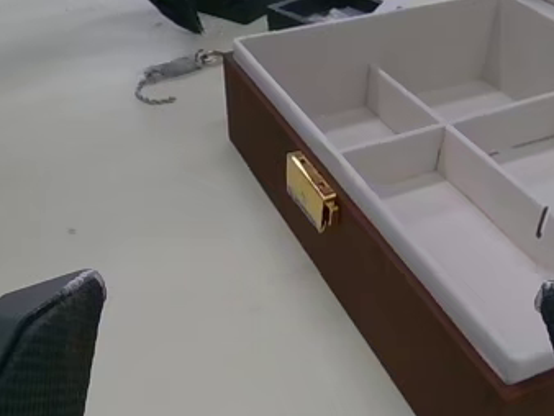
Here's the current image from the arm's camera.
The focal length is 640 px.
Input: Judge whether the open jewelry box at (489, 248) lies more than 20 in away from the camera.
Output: Nope.
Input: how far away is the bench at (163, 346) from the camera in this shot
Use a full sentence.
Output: Looking through the camera, the bench at (163, 346) is about 9.6 in away.
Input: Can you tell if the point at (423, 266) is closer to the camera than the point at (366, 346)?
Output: Yep.
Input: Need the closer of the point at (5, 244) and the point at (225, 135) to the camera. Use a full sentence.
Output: Comparing the point at (5, 244) and the point at (225, 135), the smaller distance from the camera belongs to the point at (5, 244).
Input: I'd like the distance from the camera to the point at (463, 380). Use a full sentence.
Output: The distance from the camera to the point at (463, 380) is 7.1 in.
